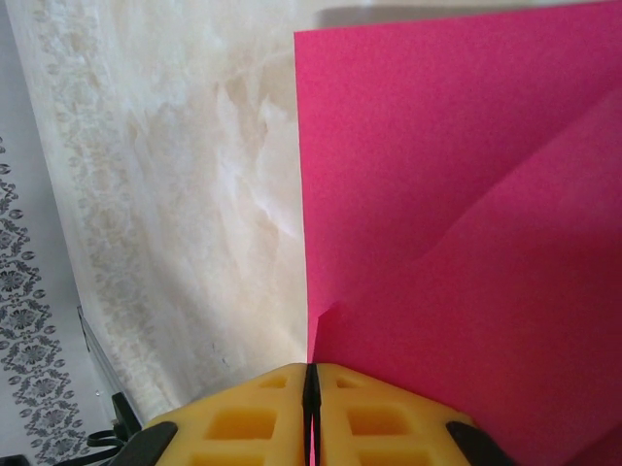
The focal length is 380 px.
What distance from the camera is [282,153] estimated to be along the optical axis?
0.090 meters

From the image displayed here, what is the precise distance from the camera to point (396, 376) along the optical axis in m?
0.076

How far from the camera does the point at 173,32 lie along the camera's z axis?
0.119m

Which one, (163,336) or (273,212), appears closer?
(273,212)

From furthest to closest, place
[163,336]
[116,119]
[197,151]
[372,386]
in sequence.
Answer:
[163,336]
[116,119]
[197,151]
[372,386]

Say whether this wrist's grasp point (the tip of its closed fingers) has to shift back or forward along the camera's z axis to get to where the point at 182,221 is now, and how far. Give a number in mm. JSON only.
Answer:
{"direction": "forward", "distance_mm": 58}

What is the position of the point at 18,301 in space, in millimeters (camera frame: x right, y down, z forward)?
(-410, 90, 531)

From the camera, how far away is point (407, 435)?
6.1cm

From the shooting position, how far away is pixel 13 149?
1.584 ft

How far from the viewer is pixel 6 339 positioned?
53.5 centimetres

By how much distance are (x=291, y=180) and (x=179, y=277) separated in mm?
101

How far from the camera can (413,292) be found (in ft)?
0.226

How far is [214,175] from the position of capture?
0.395ft

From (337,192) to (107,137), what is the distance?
0.185 metres

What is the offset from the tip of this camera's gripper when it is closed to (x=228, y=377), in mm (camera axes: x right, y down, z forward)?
(-34, 21, 59)

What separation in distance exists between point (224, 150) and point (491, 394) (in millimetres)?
90

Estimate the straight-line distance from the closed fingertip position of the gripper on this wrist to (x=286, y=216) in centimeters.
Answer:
4.1

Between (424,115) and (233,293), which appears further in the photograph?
(233,293)

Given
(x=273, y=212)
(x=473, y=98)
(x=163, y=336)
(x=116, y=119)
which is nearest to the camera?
(x=473, y=98)

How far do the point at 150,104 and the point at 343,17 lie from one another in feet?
0.353

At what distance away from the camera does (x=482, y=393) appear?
6.3 centimetres

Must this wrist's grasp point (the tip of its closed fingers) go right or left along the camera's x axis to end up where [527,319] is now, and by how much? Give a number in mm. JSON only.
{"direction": "right", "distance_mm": 30}

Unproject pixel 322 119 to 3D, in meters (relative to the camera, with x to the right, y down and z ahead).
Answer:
(0.002, -0.024, 0.077)

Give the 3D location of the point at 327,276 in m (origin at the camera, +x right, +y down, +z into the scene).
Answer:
(0.004, 0.009, 0.086)

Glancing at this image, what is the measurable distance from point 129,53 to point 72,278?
0.513 meters

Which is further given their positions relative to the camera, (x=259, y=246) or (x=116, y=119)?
(x=116, y=119)

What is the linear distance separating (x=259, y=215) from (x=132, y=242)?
0.146m
